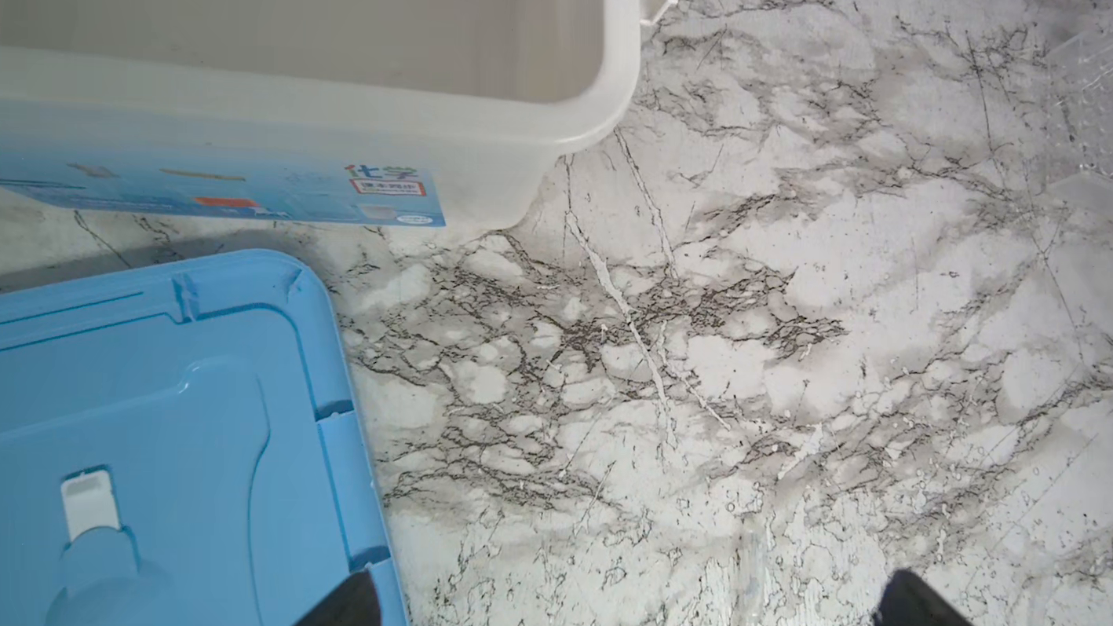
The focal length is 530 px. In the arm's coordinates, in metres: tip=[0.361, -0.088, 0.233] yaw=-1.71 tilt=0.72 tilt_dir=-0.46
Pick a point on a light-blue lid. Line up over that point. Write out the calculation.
Light-blue lid: pixel (114, 501)
Where the gripper would land: (517, 479)
Gap right in the image ≈ -0.191 m
Gap up in the image ≈ -0.003 m
Image right, in the arm's axes = (cos(yaw), sin(yaw)) = (cos(-1.71), sin(-1.71)) = (-0.139, -0.990)
Image up, in the arm's axes = (-sin(yaw), cos(yaw)) = (0.990, -0.139)
Move = gap right * image right + gap up * image up = -0.191 * (-0.139, -0.990) + (-0.003) * (0.990, -0.139) = (0.024, 0.190) m
Goal = tip + move = (0.361, -0.088) + (0.024, 0.190) = (0.385, 0.102) m
Length of the move = sqrt(0.024^2 + 0.190^2) = 0.192 m
Lined up already (within 0.02 m)? 0.192 >= 0.02, so no
